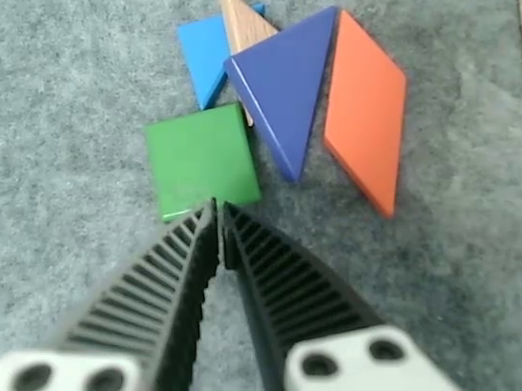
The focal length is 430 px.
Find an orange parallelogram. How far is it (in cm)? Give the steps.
Pixel: (366, 109)
Edge pixels: (327, 109), (403, 117)
Size in the image = √((403 − 327)² + (117 − 109)²) = 76 px
Real size ≈ 2.5 cm
Distance from the camera = focal length × real size / size in the image = 430 × 2.5 / 76 = 14.1 cm
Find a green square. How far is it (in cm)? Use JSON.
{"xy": [202, 161], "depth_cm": 14.1}
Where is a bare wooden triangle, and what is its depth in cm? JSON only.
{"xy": [244, 21], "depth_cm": 14.8}
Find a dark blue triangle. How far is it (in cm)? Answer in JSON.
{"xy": [286, 91], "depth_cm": 14.3}
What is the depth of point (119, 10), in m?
0.174
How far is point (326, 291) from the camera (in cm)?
8.9
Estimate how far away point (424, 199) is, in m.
0.146
